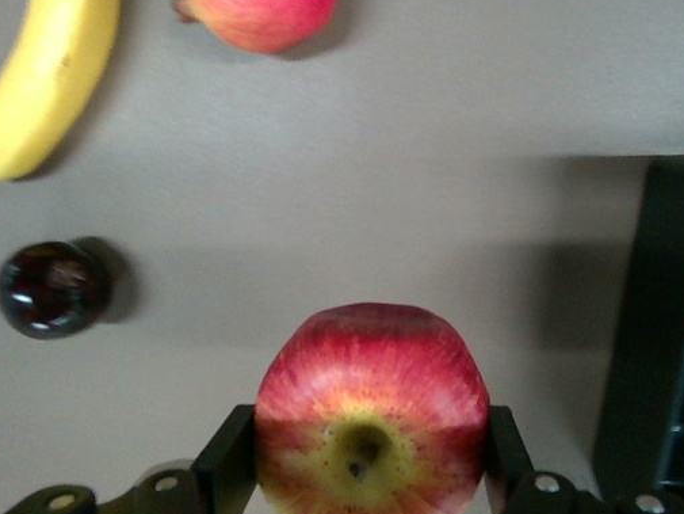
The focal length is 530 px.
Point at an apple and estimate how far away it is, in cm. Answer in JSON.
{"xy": [374, 400], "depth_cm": 13.3}
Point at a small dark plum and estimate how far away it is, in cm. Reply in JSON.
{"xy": [52, 285], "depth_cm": 30.5}
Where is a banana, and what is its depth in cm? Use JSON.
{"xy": [42, 88], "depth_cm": 29.4}
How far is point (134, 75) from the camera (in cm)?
32.4
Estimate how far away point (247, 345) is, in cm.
35.9
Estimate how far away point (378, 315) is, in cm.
15.1
